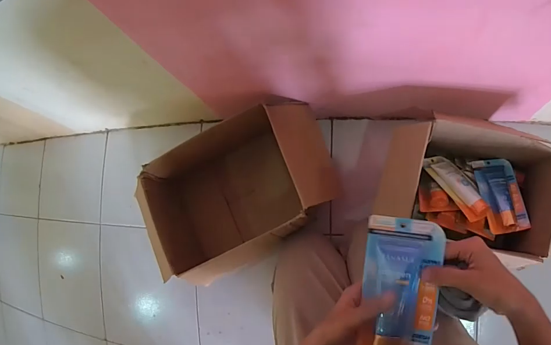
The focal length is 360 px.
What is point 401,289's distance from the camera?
323 millimetres

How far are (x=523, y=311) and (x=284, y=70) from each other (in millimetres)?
453

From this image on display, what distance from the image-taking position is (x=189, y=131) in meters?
0.83

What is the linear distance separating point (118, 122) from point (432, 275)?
2.634 ft

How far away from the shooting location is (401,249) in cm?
33.2

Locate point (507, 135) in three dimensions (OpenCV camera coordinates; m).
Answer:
(0.361, -0.062, 0.478)

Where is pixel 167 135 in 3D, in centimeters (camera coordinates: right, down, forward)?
(-26.6, -8.7, 84.1)

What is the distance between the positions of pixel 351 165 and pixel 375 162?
0.05 m

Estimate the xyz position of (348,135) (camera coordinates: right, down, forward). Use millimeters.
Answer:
(153, -77, 737)

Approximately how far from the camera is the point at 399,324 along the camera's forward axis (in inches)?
12.45

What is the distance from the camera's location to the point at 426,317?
316 mm

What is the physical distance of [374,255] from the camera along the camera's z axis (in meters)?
0.34

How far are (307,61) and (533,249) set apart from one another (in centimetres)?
46.8

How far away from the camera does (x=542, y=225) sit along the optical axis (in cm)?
45.4

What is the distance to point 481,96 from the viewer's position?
1.794ft

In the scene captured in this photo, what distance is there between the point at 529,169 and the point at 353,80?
0.38 metres

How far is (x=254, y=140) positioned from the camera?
0.77 metres
